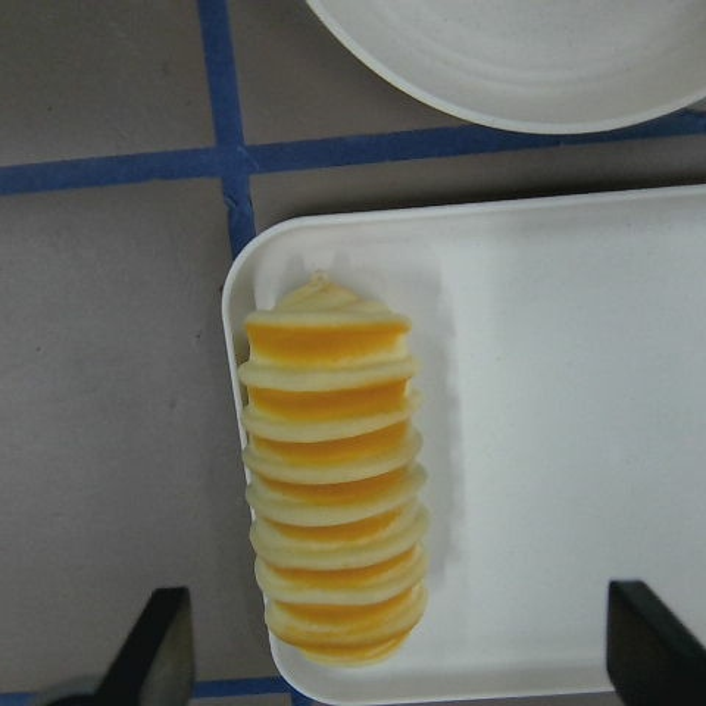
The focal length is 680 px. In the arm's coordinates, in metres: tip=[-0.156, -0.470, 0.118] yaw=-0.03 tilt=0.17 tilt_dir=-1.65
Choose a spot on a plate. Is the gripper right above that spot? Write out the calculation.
Plate: pixel (611, 344)
Going straight down, the gripper lands at: (380, 456)
Error right in the image: about 0.092 m
Error up in the image: about 0.028 m
Image right, in the arm's axes = (cos(yaw), sin(yaw)) = (cos(-0.03), sin(-0.03)) = (1.000, -0.030)
Image up, in the arm's axes = (-sin(yaw), cos(yaw)) = (0.030, 1.000)
Move = error right * image right + error up * image up = 0.092 * (1.000, -0.030) + 0.028 * (0.030, 1.000) = (0.093, 0.025) m
New position = tip + move = (-0.156, -0.470) + (0.093, 0.025) = (-0.063, -0.445) m
Distance to move = sqrt(0.093^2 + 0.025^2) = 0.096 m
Lined up (within 0.02 m)? 0.096 >= 0.02, so no
